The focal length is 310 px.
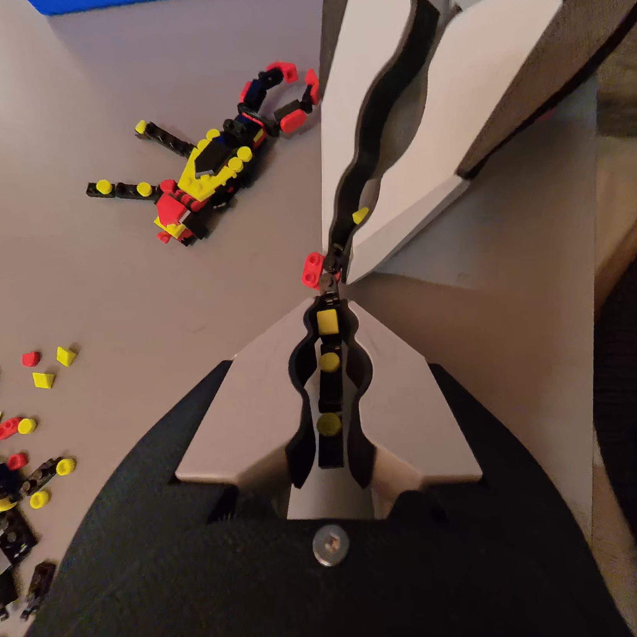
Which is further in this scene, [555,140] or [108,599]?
[555,140]

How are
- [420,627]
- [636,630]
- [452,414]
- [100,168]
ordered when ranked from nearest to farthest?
[420,627] < [452,414] < [636,630] < [100,168]

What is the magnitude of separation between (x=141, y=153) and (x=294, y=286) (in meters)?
0.14

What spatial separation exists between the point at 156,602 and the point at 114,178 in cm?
24.3

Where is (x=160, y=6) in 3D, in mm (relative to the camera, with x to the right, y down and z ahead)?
(-117, -234, 254)

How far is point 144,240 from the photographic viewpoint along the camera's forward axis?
0.653 ft

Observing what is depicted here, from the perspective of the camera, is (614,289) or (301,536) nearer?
(301,536)

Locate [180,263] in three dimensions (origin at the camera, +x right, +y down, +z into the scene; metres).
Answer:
(-0.080, -0.032, 0.190)

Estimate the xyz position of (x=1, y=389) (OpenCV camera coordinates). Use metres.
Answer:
(-0.181, 0.042, 0.187)

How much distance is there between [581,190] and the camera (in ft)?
0.53

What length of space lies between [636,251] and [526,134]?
107 millimetres

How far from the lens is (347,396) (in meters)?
0.15

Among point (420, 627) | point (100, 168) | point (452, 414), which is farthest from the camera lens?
point (100, 168)

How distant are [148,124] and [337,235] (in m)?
0.16

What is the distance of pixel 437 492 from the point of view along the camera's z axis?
2.31 inches

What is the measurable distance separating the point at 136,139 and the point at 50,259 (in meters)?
0.10

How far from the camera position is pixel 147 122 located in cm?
22.5

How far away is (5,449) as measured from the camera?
0.18 m

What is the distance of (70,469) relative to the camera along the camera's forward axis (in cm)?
16.5

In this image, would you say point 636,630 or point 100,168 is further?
point 100,168

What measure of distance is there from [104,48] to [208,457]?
323 mm

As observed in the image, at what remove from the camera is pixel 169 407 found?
6.59 inches

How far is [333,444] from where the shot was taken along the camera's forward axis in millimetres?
95
